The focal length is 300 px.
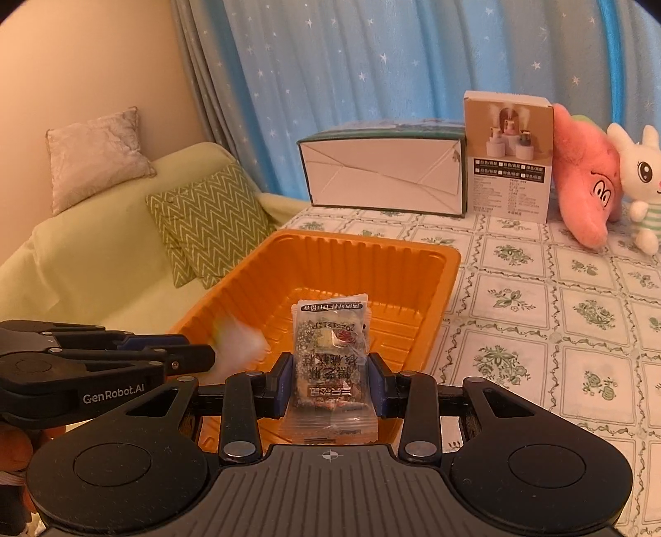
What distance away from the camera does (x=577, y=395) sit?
0.183m

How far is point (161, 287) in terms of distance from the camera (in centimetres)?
109.1

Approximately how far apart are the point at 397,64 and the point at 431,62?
88mm

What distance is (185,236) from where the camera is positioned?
39.91 inches

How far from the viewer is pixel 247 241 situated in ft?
3.647

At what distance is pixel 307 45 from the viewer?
0.756m

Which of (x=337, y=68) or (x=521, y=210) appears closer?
(x=521, y=210)

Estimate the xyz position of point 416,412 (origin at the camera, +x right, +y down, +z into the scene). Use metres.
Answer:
(0.022, 0.032, 0.072)

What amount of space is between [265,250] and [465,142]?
1.036 feet

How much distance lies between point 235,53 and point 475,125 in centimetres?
113.2

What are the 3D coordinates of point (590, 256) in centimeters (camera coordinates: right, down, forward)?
(34.7, -3.9, 30.0)

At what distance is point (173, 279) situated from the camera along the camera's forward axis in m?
1.088

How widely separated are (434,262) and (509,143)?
9.65 inches

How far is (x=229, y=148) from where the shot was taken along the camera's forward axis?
1.298 meters

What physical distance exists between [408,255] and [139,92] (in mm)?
1488

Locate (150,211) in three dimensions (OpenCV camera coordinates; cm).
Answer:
(-67.5, -28.1, 101.0)

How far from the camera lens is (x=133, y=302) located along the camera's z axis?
1.063 metres

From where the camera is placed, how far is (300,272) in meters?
0.365

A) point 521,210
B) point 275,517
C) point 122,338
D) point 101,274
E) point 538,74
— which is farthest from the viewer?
point 101,274

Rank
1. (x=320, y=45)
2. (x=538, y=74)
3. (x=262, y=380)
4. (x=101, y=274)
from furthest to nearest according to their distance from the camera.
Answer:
(x=101, y=274) → (x=320, y=45) → (x=538, y=74) → (x=262, y=380)

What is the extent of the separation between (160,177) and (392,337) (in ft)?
3.752

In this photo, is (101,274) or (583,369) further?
(101,274)

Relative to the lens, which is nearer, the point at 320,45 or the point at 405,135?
the point at 405,135
